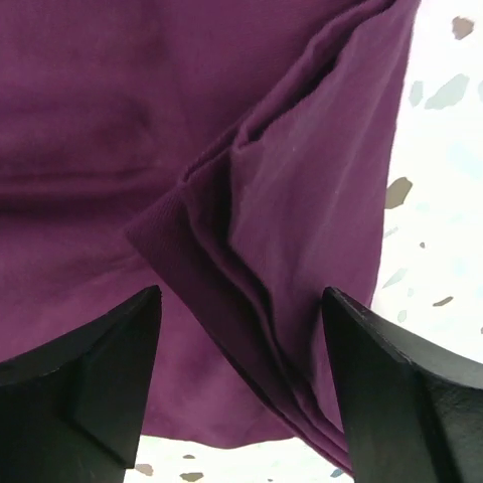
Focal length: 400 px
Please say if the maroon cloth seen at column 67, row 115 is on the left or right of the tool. left
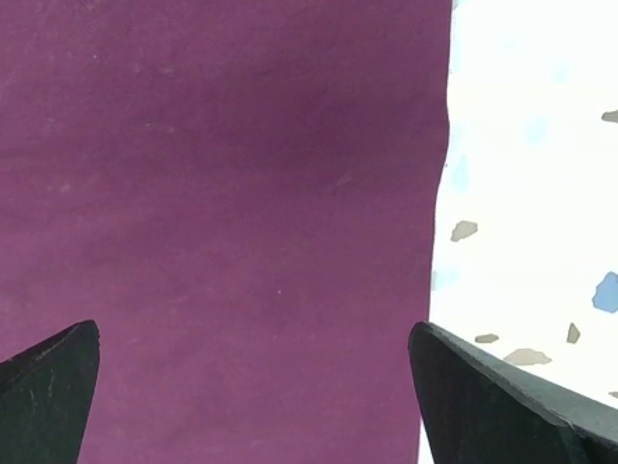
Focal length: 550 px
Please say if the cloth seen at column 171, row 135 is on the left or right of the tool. left
